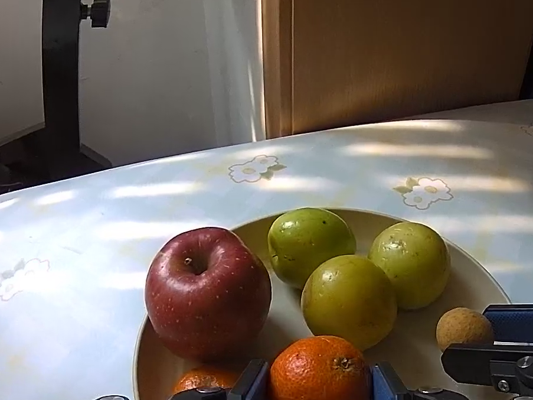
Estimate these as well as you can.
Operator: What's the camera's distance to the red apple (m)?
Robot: 0.185
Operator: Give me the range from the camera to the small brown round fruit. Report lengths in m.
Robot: 0.195
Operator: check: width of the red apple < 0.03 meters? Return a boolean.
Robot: false
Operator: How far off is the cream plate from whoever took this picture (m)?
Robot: 0.241
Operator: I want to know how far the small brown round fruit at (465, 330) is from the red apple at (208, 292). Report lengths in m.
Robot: 0.117
